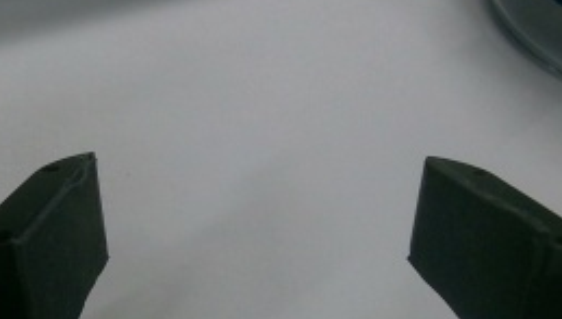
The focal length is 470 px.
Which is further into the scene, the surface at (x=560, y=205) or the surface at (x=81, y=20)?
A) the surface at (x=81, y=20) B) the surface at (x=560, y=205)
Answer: B
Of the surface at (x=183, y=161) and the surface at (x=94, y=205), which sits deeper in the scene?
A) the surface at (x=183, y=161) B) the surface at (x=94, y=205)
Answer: A
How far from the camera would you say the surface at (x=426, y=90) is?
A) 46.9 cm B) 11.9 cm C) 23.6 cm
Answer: C
